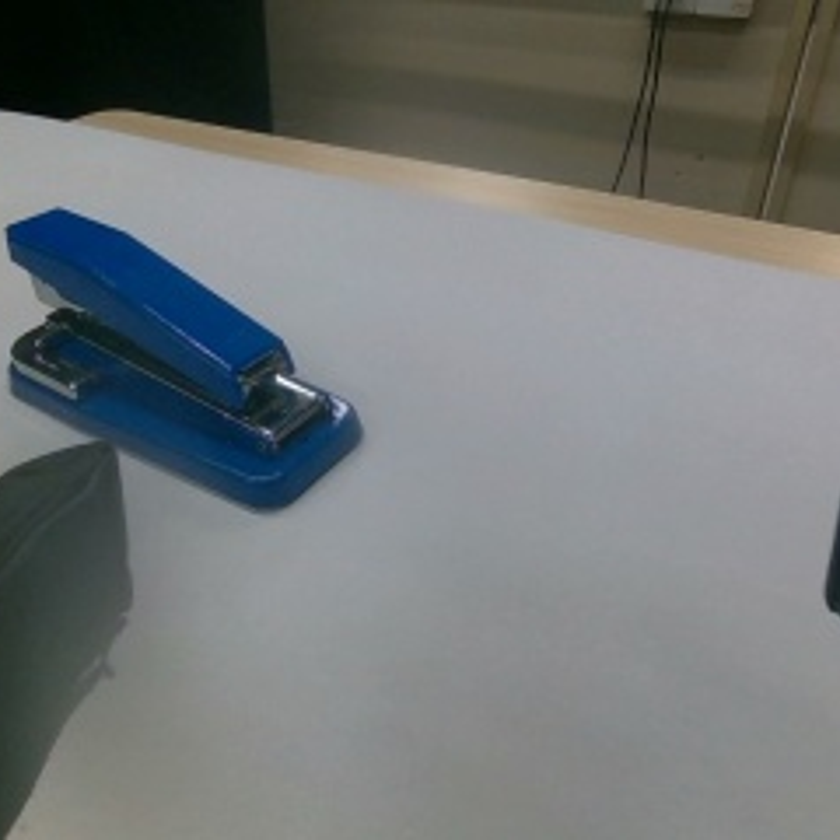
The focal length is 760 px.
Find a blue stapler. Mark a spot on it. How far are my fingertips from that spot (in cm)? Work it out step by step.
Where the fingertips would meet: at (468, 463), depth ≈ 11.2 cm
Blue stapler: at (148, 362), depth ≈ 24.8 cm
Ahead = object depth - fingertip depth = 24.8 - 11.2 = 13.6 cm
Right of the fingertips ≈ -9.3 cm
Down from the fingertips ≈ -2.5 cm
Straight-line distance = √(ahead² + right² + down²) = √(13.6² + (-9.3)² + (-2.5)²) = 16.7 cm
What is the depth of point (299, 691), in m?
0.177
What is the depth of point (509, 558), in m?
0.208
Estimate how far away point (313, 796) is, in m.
0.158
